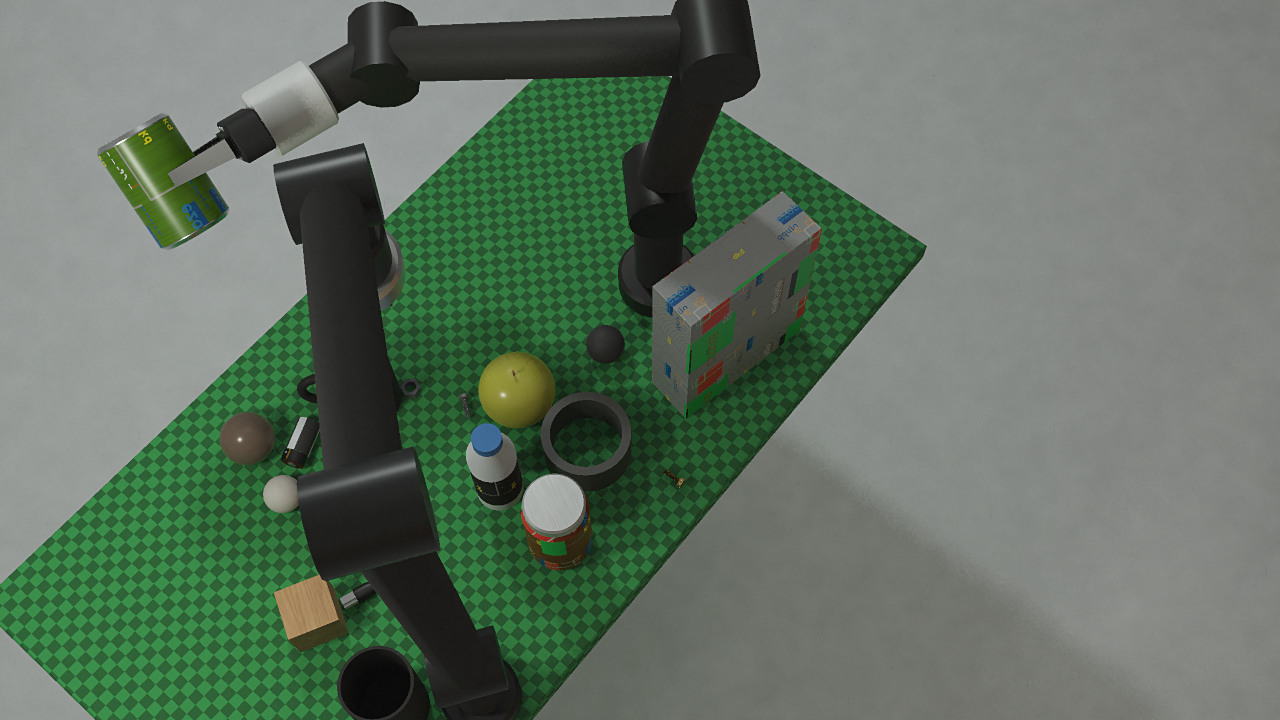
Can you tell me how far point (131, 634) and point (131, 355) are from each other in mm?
1035

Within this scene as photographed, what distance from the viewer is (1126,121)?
2518 millimetres

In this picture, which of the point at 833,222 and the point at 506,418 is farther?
the point at 833,222

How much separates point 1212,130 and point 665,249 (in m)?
1.511

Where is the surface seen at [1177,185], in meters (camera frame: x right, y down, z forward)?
(0.967, -0.314, 2.456)

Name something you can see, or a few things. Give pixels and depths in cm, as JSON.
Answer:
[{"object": "battery", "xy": [300, 443], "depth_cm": 145.1}, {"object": "box", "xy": [732, 303], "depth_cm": 132.0}]

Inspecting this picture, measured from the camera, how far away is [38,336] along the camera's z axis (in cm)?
233.7

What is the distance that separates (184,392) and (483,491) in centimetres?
107.8

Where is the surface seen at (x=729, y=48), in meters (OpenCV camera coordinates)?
(0.075, -0.260, 1.141)

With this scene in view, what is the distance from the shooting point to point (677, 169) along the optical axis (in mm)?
1307

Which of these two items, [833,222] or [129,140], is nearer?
[129,140]

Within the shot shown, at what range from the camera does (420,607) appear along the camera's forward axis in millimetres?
889

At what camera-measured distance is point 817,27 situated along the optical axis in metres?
2.618

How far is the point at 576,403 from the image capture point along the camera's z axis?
1450 millimetres

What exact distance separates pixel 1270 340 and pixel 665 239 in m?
1.380

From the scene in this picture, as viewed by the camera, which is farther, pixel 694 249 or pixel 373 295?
pixel 694 249

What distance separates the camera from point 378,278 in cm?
107.9

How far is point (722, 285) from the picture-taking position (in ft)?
4.296
